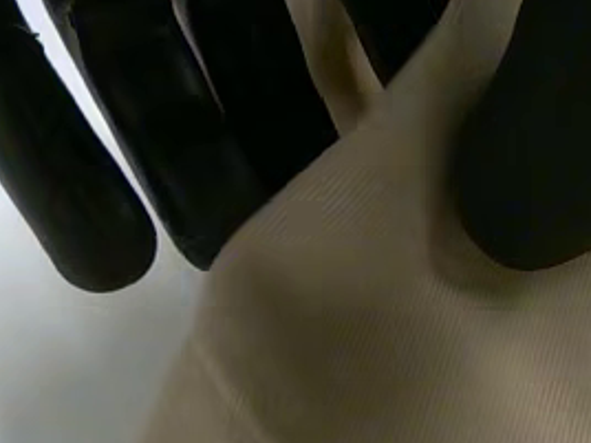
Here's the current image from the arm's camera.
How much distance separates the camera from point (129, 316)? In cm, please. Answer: around 18.6 centimeters
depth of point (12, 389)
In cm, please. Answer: around 18.0 centimeters
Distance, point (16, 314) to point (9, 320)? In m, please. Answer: around 0.002 meters
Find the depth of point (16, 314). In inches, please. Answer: around 7.8 inches
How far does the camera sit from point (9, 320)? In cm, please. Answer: around 19.7 centimeters
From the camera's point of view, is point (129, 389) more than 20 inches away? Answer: no
